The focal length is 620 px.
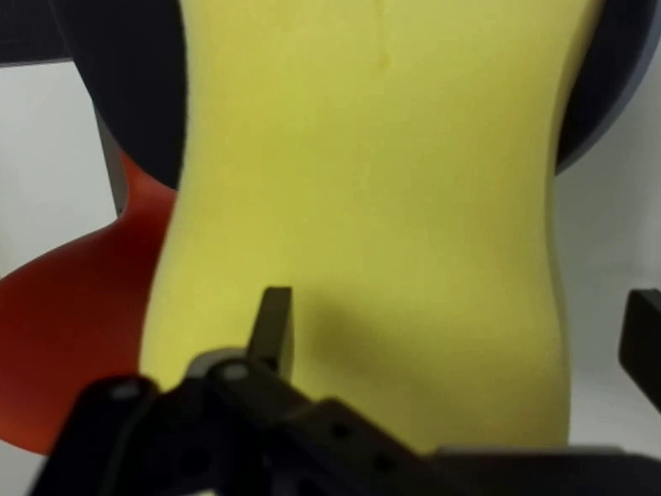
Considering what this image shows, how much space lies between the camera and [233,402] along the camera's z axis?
107 millimetres

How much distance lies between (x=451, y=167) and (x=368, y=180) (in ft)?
0.070

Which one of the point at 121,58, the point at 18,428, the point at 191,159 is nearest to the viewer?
the point at 191,159

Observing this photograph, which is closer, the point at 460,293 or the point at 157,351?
the point at 460,293

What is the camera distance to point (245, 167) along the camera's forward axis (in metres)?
0.172

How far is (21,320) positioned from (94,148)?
327 mm

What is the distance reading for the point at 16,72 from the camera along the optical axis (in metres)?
0.912

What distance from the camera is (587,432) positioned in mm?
328

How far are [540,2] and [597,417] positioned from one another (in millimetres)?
246

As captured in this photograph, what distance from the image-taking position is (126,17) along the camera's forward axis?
2.436 ft

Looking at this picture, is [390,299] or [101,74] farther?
[101,74]

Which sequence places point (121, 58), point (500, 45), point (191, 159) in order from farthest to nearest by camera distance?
1. point (121, 58)
2. point (191, 159)
3. point (500, 45)

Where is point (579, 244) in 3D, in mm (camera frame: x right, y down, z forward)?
(120, -2, 295)

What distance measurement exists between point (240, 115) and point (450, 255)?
70mm

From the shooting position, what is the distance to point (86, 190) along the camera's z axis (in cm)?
92.4

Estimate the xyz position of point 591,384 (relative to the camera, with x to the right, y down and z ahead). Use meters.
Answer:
(0.135, 0.070, 0.317)

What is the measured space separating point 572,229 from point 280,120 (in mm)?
184

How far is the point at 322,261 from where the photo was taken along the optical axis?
165 millimetres

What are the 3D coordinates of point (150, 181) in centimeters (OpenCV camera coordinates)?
(-24.4, -9.0, 84.7)

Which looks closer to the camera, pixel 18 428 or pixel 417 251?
pixel 417 251

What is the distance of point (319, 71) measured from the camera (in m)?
0.162

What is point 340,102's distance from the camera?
161mm

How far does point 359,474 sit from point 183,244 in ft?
0.377
